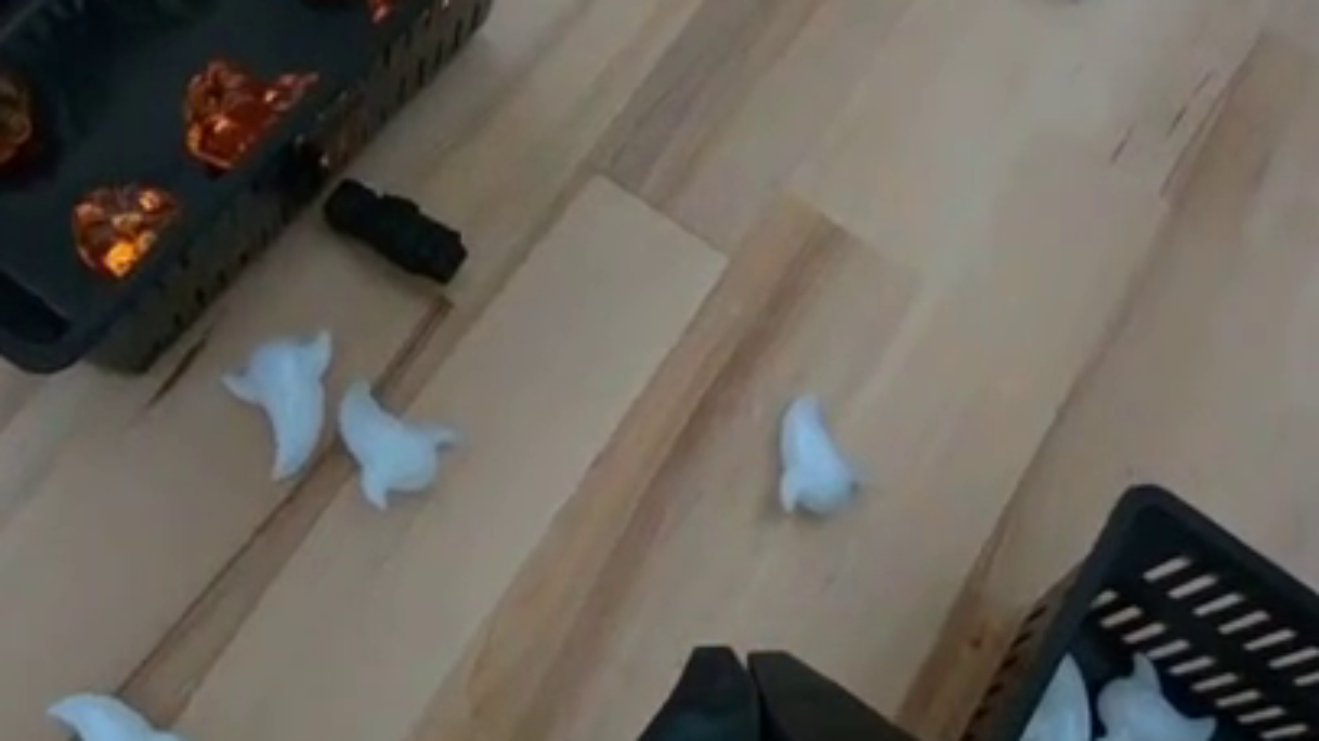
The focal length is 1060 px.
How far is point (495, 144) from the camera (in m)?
0.27
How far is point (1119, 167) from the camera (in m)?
0.29
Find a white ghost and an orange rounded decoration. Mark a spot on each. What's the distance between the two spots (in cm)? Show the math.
White ghost: pixel (274, 385), depth ≈ 23.7 cm
Orange rounded decoration: pixel (125, 219), depth ≈ 23.6 cm
Gap in the image plane ≈ 5.0 cm
Depth gap = 23.7 - 23.6 = 0.1 cm
Distance = √(gap in the image plane² + depth gap²) = √(5.0² + 0.1²) = 5.0 cm
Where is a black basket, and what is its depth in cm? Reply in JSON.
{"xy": [102, 14], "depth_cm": 25.5}
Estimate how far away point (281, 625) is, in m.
0.23
